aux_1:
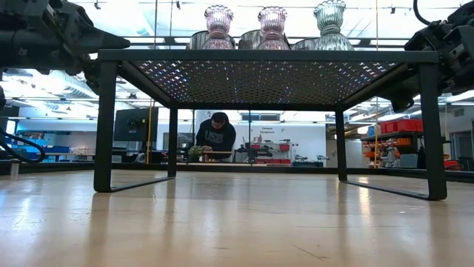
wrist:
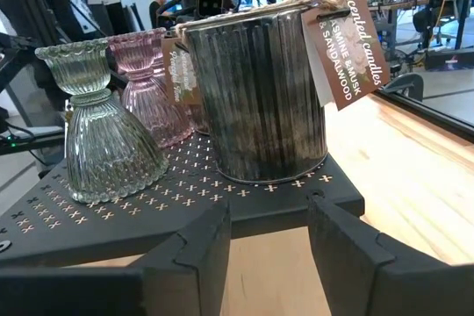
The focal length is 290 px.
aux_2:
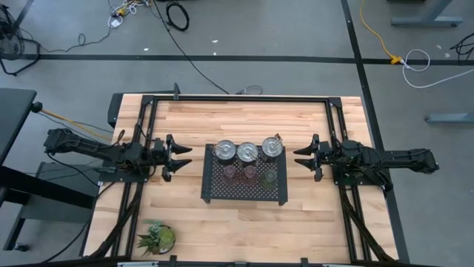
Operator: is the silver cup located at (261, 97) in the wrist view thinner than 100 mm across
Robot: yes
